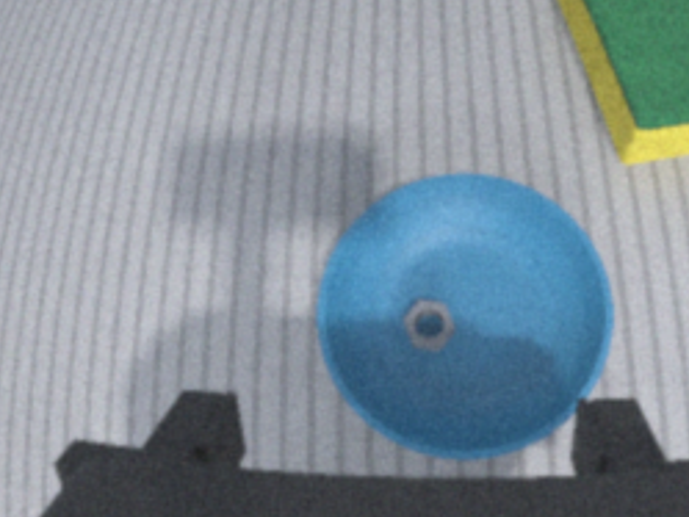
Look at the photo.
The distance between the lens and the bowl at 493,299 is 22.3 centimeters.
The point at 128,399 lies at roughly 24.0 centimeters from the camera.
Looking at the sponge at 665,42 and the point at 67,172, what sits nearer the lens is the sponge at 665,42.
